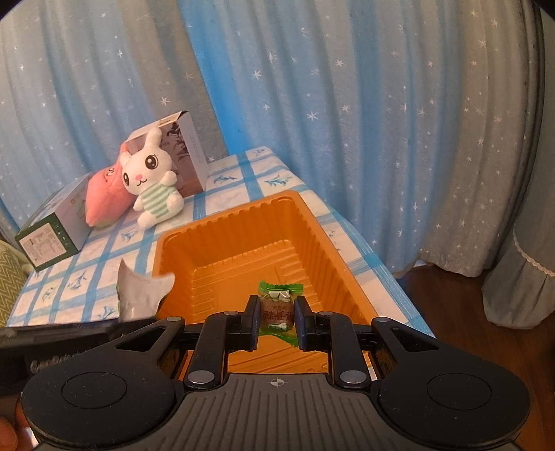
The actual distance between the spot at column 159, row 89 and the small brown candy at pixel column 277, row 306 is close to 0.70 m.
Comparing the small brown candy at pixel column 277, row 306 with the spot at column 407, row 287, the object at greater depth is the spot at column 407, row 287.
Measured from the camera, the spot at column 291, row 77 is 0.61 m away.
Along the camera's viewing axis, the spot at column 293, row 108 is 0.67 m out.
In this image, the depth of the spot at column 169, row 252 is roughly 0.35 m.
From where the picture was taken, the spot at column 312, row 148 is about 0.75 m away.
Ranking the spot at column 396, row 117 and the spot at column 159, row 89 by depth, the farther comes out as the spot at column 396, row 117.
